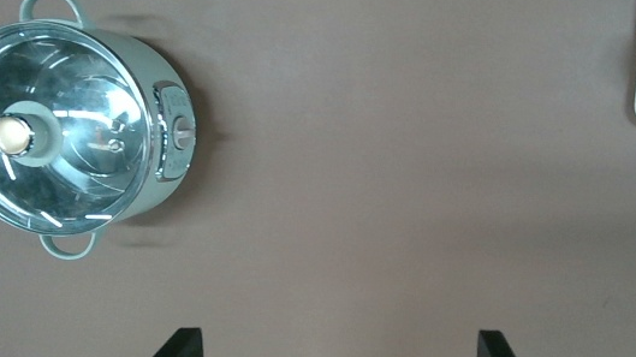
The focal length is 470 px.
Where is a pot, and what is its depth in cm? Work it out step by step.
Position in the image: (89, 114)
Edges: (5, 222), (131, 37)
Apparent size = √((131 - 5)² + (222 - 37)²) = 224 px
Physical size ≈ 26.5 cm
Depth = focal length · physical size / apparent size = 470 · 26.5 / 224 = 55.6 cm
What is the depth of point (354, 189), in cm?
65.3
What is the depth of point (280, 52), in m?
0.627
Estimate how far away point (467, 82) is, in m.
0.623
